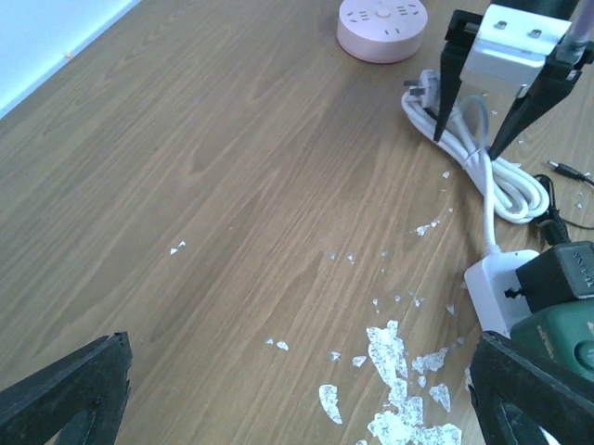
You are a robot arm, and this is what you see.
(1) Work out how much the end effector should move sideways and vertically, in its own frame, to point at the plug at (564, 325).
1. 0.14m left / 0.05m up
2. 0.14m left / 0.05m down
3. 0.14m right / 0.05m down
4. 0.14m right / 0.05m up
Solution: 3
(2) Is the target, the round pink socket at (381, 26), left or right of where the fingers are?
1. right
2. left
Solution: 1
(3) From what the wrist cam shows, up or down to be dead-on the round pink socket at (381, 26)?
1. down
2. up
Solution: 2
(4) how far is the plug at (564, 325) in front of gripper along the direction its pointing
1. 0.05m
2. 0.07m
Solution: 2
